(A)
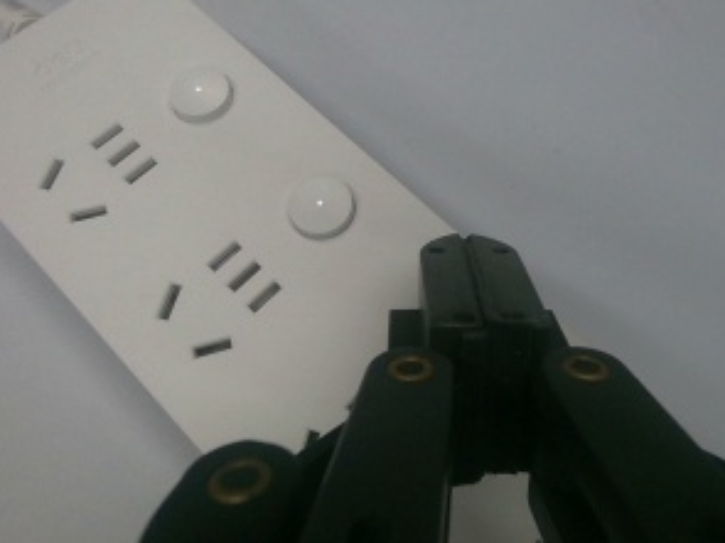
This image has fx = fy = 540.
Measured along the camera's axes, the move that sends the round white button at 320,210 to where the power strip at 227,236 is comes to 20 mm to the left, 6 mm down and 2 mm back.
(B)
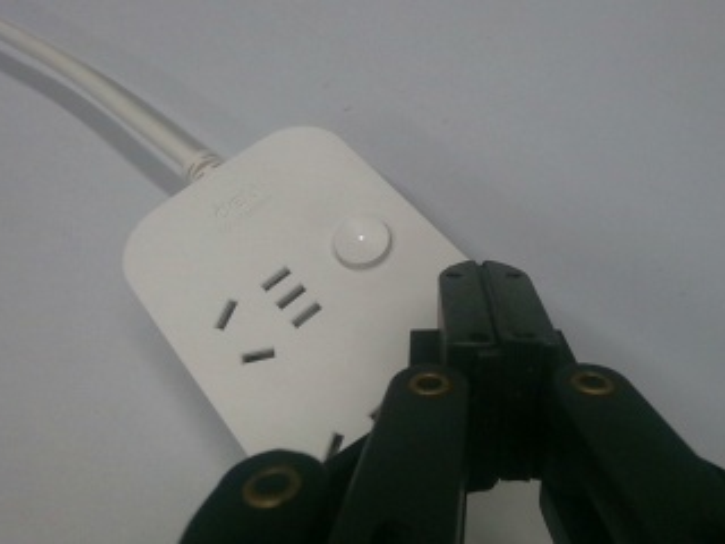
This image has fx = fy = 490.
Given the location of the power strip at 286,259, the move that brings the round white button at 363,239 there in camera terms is 19 mm to the left, 5 mm down and 1 mm back.
